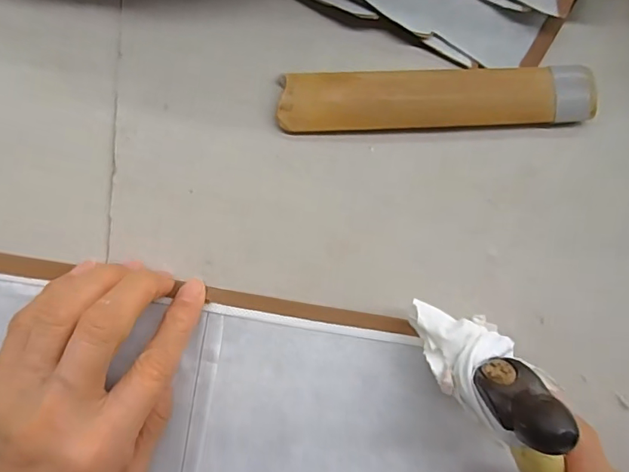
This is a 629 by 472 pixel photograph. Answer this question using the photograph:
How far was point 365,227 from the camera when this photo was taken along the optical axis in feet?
0.844

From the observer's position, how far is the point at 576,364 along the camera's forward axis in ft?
0.897

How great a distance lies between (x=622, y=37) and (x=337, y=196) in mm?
185

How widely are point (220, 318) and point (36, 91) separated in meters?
0.148

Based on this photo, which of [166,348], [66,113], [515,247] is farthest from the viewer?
[515,247]

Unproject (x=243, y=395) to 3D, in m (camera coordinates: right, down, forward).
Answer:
(-0.036, 0.081, 0.238)

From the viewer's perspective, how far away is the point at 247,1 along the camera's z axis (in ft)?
0.812

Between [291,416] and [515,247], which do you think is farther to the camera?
[515,247]

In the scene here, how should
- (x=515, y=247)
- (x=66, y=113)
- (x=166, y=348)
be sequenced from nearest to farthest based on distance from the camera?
1. (x=166, y=348)
2. (x=66, y=113)
3. (x=515, y=247)

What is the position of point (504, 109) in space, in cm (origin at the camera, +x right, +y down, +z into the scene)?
(10.0, -6.7, 26.0)

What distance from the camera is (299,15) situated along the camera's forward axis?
251 mm

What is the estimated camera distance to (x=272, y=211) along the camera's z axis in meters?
0.249

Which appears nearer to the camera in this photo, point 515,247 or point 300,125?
point 300,125

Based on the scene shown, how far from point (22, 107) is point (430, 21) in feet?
0.712

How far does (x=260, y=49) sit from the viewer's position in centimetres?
24.7

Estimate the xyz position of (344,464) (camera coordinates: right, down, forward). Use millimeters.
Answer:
(15, 118, 247)

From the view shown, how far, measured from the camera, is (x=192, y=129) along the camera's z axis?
241 millimetres

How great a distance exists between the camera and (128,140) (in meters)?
0.234

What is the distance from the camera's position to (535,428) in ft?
0.605

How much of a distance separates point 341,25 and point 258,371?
187mm

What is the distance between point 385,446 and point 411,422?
0.74 inches

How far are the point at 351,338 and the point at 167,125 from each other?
0.475ft

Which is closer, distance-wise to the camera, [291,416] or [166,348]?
[166,348]
